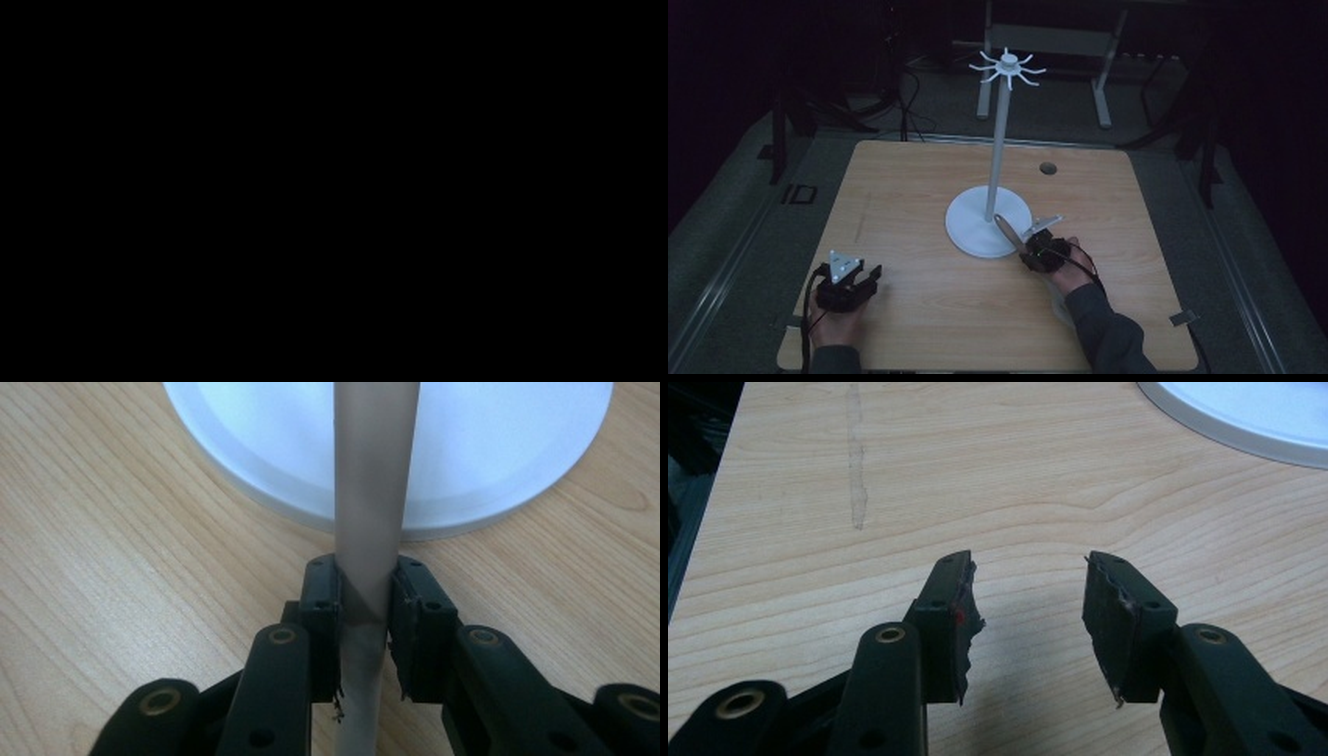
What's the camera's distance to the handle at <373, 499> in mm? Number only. 75
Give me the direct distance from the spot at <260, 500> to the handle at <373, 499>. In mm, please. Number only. 74
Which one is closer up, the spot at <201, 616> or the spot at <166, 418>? spot at <201, 616>
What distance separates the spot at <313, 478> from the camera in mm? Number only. 134
